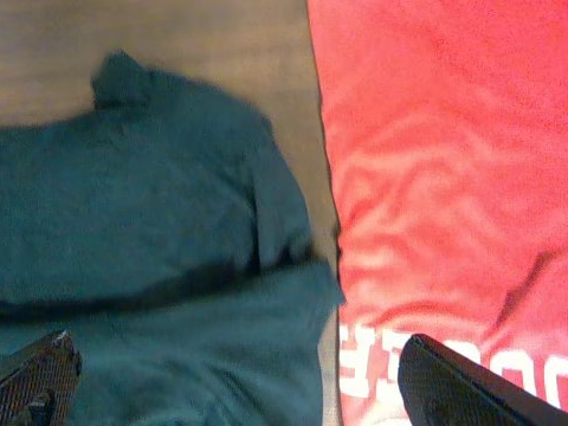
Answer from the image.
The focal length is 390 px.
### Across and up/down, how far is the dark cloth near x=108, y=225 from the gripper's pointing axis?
Left: 130mm / down: 98mm.

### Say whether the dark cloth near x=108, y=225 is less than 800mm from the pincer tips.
Yes.

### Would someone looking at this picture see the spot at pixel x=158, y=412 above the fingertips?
No.

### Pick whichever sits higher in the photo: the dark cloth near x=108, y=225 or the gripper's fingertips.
The dark cloth near x=108, y=225.

